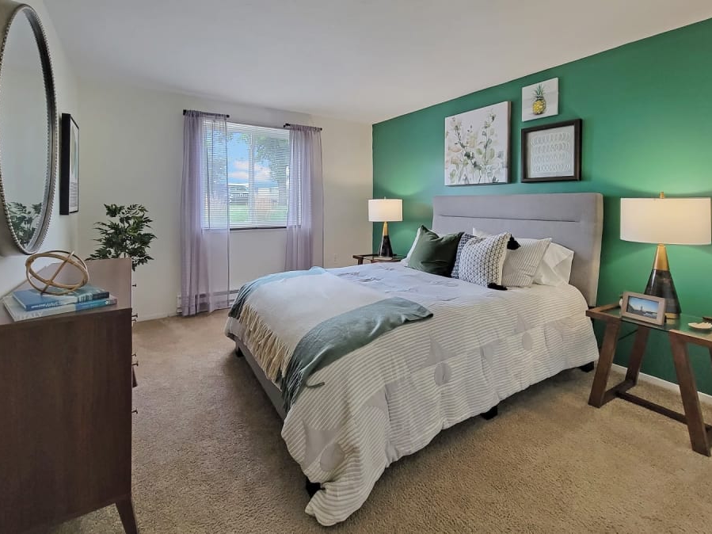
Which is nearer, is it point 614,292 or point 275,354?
point 275,354

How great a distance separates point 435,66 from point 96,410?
3.26 metres

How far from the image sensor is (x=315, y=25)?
2.48 m

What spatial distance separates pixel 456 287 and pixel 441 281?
239 millimetres

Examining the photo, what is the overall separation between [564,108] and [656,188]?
970 millimetres

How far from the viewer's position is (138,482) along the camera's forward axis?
1729mm

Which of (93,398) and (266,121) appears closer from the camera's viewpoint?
(93,398)

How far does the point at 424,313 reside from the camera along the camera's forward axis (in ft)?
6.71

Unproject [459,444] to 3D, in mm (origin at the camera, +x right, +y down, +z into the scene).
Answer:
(539, 925, 2019)

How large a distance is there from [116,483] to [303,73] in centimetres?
320

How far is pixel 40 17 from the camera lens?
7.07 ft

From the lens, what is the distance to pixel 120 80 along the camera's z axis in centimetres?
362

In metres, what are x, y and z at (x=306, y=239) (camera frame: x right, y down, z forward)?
(-0.64, -0.35, 4.90)

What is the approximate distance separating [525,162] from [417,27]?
160 centimetres

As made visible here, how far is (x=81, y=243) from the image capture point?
368 cm

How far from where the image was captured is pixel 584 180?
3.08m

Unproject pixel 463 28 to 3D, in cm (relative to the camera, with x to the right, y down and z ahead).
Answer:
(70, -155, 252)

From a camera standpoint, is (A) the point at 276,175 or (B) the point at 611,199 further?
(A) the point at 276,175

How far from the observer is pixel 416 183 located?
474cm

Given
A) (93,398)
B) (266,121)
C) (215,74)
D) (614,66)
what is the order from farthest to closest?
(266,121)
(215,74)
(614,66)
(93,398)

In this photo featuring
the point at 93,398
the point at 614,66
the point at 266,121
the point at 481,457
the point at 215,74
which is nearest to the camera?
the point at 93,398

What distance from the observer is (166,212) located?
162 inches

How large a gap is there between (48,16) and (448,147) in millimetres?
3444
